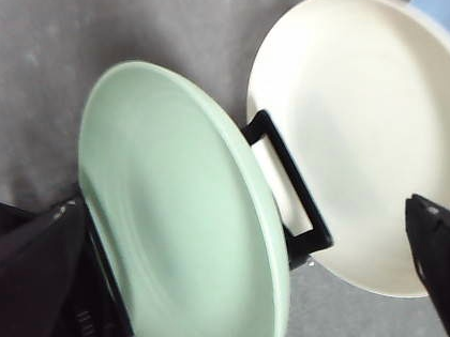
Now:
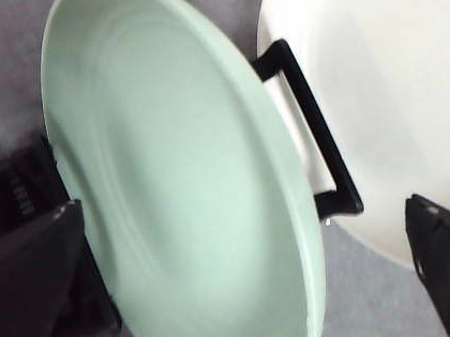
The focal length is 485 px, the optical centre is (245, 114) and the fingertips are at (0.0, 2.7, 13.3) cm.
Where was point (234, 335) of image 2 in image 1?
out of view
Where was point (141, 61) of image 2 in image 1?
[158, 127]
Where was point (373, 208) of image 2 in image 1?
[345, 246]
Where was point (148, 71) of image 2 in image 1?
[163, 133]
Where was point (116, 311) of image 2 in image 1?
out of view
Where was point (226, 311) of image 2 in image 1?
[221, 325]
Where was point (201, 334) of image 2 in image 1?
out of view
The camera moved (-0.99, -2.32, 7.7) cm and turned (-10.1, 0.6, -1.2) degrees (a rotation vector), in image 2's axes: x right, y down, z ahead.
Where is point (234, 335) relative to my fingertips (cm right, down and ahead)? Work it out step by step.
Same point in image 1: out of view, so can't triangulate
Estimated depth ≈ 22.6 cm
Right of the camera = (x - centre x) · depth / focal length = (234 - 245) · 22.6 / 485 = -0.5 cm
Down from the camera = (y - centre y) · depth / focal length = (335 - 114) · 22.6 / 485 = 10.3 cm
Offset = (right, down, depth) - fingertips = (-0.5, 10.3, 22.6) - (0.0, 2.7, 13.3) = (-0.5, 7.6, 9.3) cm
Would closing now pinch that exact spot? no
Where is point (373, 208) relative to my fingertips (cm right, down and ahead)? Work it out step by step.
Same point in image 1: (345, 246)
Lens distortion: small
Corrected for the turn = (345, 246) rotated by (10.1, -0.6, 1.2) degrees = (335, 159)
Parallax in y = 159 - 208 = -49 px
Pixels from centre = 159 - 114 = 45 px
Depth = (focal length · move down - pixels from centre · move ahead) / parallax = (485 · (-2.32) - 45 · 7.7) / (-49) = (-1125.2 - 346.5) / (-49) = -1471.7 / (-49) = 30.0 cm
Right of the camera = (x - centre x) · depth / focal length = (373 - 245) · 30.0 / 485 = 7.9 cm
Down from the camera = (y - centre y) · depth / focal length = (208 - 114) · 30.0 / 485 = 5.8 cm
Offset = (right, down, depth) - fingertips = (7.9, 5.8, 30.0) - (0.0, 2.7, 13.3) = (7.9, 3.1, 16.7) cm
Would closing now pinch that exact spot? no
